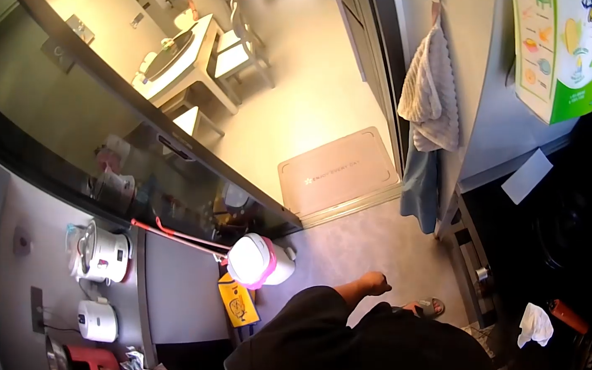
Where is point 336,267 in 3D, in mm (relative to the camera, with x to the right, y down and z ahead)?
(235, 495, 1477)

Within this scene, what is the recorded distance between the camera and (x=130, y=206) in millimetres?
1202

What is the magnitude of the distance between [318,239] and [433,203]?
0.822 metres

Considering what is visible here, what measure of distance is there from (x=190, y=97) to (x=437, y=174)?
7.743 feet

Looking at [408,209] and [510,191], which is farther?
[408,209]

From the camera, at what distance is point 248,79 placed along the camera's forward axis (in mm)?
2561

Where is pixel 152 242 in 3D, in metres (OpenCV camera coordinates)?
(-0.789, 0.303, 1.208)

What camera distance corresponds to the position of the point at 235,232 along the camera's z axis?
1707 millimetres

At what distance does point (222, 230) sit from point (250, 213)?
23.8 centimetres

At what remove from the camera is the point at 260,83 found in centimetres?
244.9

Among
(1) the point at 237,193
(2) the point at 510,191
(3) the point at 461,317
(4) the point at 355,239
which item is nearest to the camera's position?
(2) the point at 510,191

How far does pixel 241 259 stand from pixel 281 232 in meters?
0.400

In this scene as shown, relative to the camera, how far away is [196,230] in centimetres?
166.9

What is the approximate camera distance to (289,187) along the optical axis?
1.793 metres

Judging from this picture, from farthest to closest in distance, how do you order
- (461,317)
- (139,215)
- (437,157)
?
(139,215), (461,317), (437,157)

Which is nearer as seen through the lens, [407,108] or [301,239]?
[407,108]

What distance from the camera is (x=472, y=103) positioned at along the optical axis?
1.208 feet

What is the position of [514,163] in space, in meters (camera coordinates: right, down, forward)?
(0.637, -0.066, 0.550)

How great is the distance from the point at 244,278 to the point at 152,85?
5.884 feet

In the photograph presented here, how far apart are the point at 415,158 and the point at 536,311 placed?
0.596 metres

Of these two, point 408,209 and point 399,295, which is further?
point 399,295

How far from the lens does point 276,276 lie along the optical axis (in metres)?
1.541

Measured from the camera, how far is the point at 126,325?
95.9 cm
